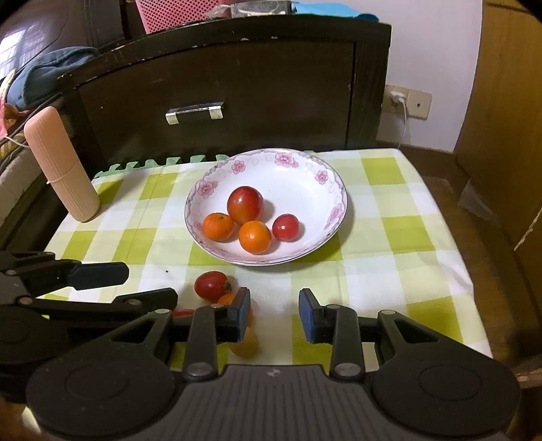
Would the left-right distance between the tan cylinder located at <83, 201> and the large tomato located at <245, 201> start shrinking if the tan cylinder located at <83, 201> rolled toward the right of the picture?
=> yes
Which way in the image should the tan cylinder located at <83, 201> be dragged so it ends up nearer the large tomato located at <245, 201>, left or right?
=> right
